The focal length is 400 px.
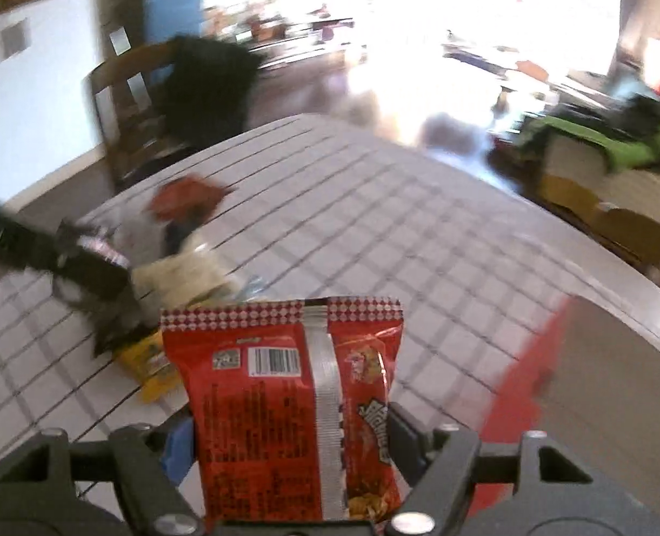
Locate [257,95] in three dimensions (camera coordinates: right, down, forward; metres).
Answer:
(-0.493, -1.249, 2.675)

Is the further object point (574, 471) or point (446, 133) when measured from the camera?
point (446, 133)

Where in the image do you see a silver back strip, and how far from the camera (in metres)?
(326, 406), 0.119 metres

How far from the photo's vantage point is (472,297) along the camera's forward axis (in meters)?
0.39

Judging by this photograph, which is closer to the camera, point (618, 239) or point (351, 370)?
point (351, 370)

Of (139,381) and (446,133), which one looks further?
(446,133)

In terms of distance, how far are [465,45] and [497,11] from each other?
1252mm

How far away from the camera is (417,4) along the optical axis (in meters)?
3.74

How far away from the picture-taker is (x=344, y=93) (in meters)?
3.02

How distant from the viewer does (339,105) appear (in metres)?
2.81

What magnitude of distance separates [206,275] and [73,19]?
1.90 meters

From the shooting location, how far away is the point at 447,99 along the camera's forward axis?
3231mm

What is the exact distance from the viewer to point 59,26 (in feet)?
4.23

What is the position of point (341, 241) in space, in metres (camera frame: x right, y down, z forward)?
(0.013, -0.028, 0.429)

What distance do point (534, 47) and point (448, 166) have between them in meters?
4.27

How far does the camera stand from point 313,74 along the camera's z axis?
3232mm

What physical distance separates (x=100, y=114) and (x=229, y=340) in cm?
103.8

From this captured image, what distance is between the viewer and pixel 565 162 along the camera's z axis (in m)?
1.58
